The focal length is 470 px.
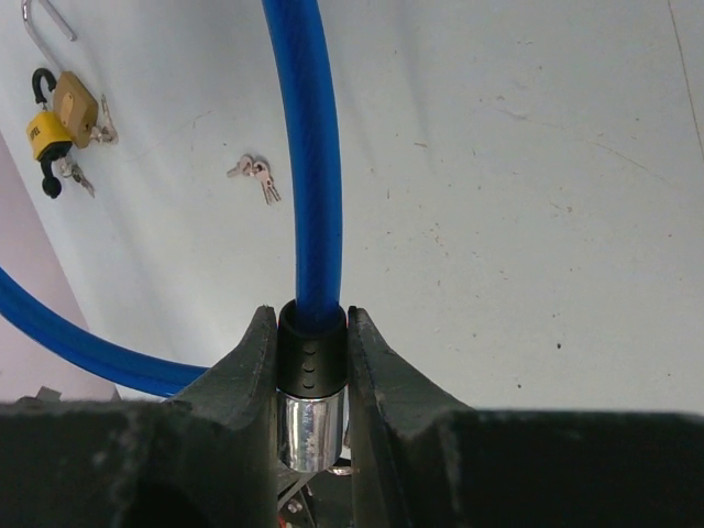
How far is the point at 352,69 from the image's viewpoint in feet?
0.899

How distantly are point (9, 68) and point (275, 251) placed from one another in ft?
1.318

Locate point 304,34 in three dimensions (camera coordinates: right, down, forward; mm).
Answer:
(-11, -50, 103)

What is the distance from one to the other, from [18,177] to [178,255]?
0.374 metres

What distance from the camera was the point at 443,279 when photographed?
0.293 meters

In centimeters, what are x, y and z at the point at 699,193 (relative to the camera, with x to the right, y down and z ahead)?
(14.7, -3.0, 20.9)

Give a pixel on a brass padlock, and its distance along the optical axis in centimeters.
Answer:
(78, 105), 42.1 centimeters

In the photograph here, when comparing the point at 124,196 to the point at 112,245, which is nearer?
the point at 124,196

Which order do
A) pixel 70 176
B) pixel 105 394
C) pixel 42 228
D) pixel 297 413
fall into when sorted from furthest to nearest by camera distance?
pixel 105 394 → pixel 42 228 → pixel 70 176 → pixel 297 413

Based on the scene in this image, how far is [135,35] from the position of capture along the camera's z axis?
363 mm

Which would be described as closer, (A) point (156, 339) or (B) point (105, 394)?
(A) point (156, 339)

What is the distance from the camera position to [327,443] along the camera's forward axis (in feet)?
0.487

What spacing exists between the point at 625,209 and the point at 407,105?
0.395ft

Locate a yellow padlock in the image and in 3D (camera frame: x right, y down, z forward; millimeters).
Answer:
[50,132], at (-302, -131, 450)

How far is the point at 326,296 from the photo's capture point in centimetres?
12.7

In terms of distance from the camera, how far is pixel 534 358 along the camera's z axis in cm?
27.9

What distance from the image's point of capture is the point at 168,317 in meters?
0.495

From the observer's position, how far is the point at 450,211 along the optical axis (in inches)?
10.80

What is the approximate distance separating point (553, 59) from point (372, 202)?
0.410ft
